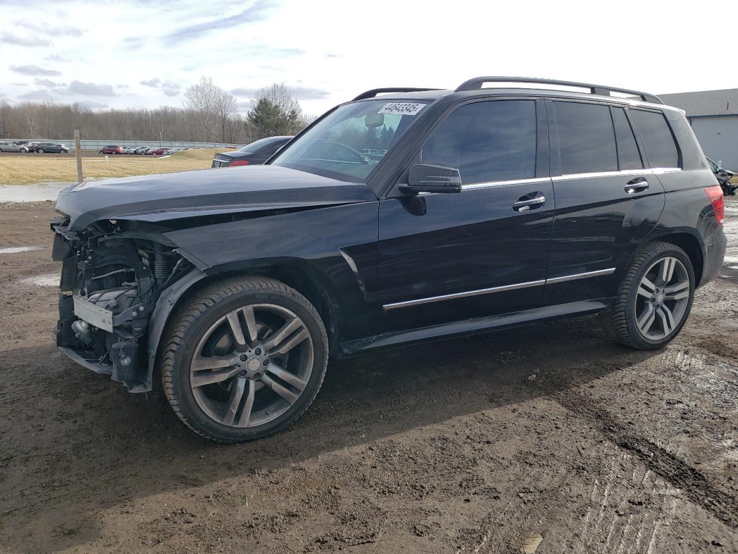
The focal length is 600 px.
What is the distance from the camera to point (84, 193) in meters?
3.36

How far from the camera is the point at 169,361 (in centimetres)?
304

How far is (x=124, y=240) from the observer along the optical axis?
3240 mm

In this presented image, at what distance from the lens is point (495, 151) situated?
154 inches

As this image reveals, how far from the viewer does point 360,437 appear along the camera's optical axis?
3.39 m

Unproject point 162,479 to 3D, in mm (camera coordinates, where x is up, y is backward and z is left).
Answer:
(-1006, -2962, 1024)

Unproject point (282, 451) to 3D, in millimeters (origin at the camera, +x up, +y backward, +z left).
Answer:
(-945, -3233, 467)

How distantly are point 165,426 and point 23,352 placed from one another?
185 centimetres

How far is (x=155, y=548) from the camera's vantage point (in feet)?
8.06

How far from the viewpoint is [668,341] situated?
494 centimetres

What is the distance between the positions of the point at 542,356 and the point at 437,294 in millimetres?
1485

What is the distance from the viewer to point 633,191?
4.47 m

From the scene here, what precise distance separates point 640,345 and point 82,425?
4088mm

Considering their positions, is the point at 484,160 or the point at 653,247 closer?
the point at 484,160

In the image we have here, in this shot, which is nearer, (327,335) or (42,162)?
(327,335)

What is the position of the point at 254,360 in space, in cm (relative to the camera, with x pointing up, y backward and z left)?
(-45, -324, 62)

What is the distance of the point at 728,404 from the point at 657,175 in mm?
1819

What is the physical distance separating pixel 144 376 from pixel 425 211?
183 cm

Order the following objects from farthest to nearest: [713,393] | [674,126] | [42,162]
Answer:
[42,162]
[674,126]
[713,393]

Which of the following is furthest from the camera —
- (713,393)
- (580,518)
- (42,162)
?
(42,162)

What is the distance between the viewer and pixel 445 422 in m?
3.58

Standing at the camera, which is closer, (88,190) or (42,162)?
(88,190)

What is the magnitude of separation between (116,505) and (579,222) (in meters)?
3.33
